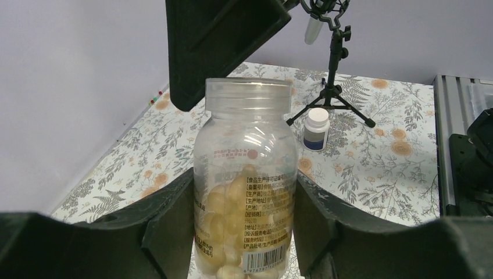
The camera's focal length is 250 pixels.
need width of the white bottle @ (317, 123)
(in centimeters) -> 4.5cm
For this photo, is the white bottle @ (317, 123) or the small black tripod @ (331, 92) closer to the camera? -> the white bottle
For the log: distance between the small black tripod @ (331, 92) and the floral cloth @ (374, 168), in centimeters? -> 18.9cm
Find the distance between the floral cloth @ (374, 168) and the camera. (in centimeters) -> 49.5cm
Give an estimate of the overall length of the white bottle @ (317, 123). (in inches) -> 3.6in
